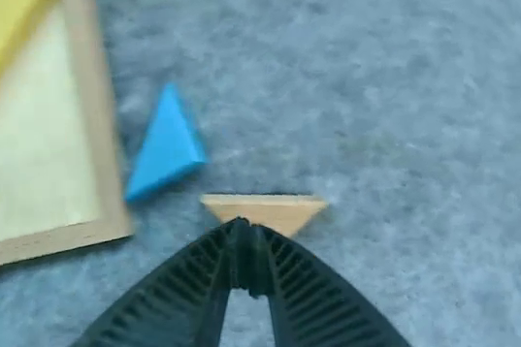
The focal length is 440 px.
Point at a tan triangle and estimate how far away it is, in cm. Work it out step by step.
Position in the image: (265, 208)
Edge pixels: (212, 213), (314, 216)
Apparent size = sqrt((314 - 212)**2 + (216 - 213)**2) = 102 px
Physical size ~ 3.9 cm
Depth = focal length * physical size / apparent size = 440 * 3.9 / 102 = 16.8 cm
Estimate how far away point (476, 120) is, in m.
0.166
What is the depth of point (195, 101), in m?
0.174
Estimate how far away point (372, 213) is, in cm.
16.9
